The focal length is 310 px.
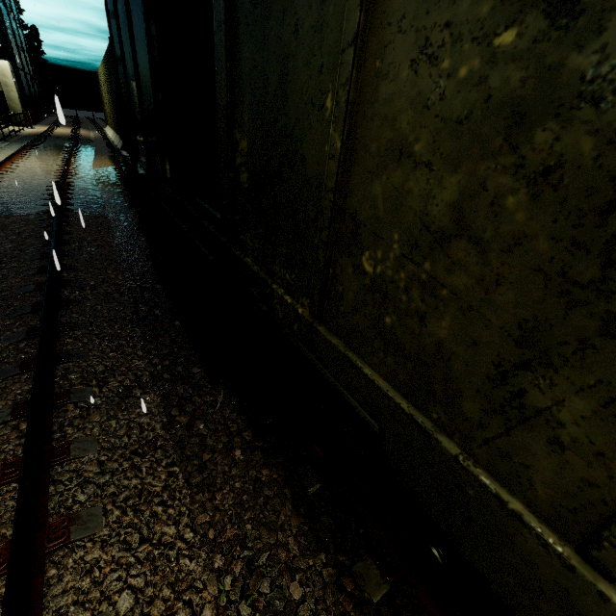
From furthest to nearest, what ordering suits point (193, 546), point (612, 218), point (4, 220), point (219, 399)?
point (4, 220)
point (219, 399)
point (193, 546)
point (612, 218)

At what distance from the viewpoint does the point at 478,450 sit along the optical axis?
1.06m

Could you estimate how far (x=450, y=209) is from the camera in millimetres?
980

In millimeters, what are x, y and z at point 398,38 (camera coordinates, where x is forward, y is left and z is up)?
(1018, -301, 889)

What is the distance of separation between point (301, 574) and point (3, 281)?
608 centimetres

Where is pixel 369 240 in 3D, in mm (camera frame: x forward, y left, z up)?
(1310, -260, 289)

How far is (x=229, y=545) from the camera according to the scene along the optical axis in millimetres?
2271

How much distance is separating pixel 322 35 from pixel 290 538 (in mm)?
3030

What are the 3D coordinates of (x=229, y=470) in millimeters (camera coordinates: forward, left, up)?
(2715, 691, -1430)

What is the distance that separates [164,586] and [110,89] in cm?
1463

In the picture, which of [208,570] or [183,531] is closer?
[208,570]

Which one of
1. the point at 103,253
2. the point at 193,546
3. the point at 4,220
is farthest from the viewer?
the point at 4,220

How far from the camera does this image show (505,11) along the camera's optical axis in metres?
0.76

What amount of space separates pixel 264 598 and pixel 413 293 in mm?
2249

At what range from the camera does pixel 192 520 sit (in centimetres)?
241

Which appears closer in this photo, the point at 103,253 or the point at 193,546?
the point at 193,546

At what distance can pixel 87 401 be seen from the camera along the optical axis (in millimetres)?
3141

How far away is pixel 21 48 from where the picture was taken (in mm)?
42844

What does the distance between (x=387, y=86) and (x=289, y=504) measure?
277 centimetres

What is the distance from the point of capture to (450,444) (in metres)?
1.14

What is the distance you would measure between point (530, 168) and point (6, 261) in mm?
7726

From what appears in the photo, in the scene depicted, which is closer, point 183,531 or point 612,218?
point 612,218

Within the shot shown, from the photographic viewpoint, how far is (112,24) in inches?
237
